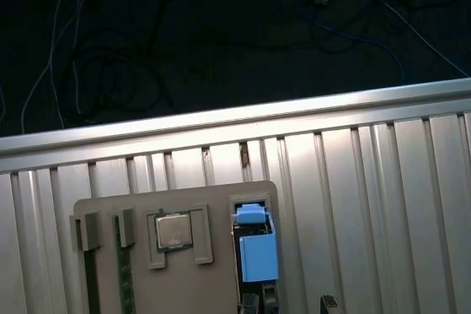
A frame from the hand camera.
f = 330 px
Does the processor chip have a width smaller than 0.5 inches? Reply YES or NO.

NO

The disk is the target. Which way does the processor chip have to move in the image to reach it, right or left?

right

In this wrist-camera image, is the disk farther from the camera than the processor chip or closer to it?

closer

Which way, up or down in the image, would the processor chip have to slide to end up at the grey holder tray near column 190, row 310?

down

